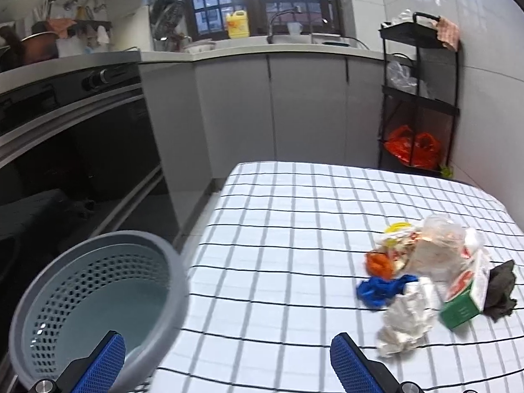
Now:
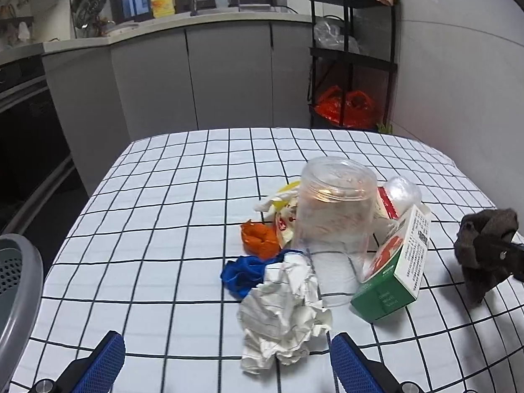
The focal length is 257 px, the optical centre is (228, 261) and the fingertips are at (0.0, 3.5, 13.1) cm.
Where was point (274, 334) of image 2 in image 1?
[408, 327]
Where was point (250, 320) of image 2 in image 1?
[393, 318]
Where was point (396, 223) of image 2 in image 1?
[466, 261]
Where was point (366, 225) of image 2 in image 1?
[449, 263]
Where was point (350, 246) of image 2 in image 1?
[436, 276]
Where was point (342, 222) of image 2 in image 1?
[434, 259]
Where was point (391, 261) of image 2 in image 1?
[467, 287]
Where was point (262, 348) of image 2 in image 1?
[397, 337]
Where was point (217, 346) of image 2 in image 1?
[358, 339]
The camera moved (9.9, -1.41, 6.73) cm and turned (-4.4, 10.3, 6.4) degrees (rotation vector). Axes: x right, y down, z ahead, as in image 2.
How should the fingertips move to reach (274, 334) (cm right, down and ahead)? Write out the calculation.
In image 1: (408, 327)
Lens distortion: too large to triangulate
Depth: about 13.7 cm
Right of the camera: about 2.6 cm
Down from the camera: about 4.0 cm
From the fingertips = (right, down, depth) - fingertips = (2.6, 4.0, 13.7) - (0.0, 3.5, 13.1) = (2.6, 0.5, 0.6) cm
Between the fingers? maybe
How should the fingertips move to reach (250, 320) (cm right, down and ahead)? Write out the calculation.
In image 1: (393, 318)
Lens distortion: too large to triangulate
Depth: about 14.4 cm
Right of the camera = (x - centre x) * depth / focal length = (250 - 228) * 14.4 / 257 = 1.2 cm
Down from the camera = (y - centre y) * depth / focal length = (320 - 261) * 14.4 / 257 = 3.3 cm
From the fingertips = (right, down, depth) - fingertips = (1.2, 3.3, 14.4) - (0.0, 3.5, 13.1) = (1.2, -0.2, 1.3) cm
Between the fingers? maybe
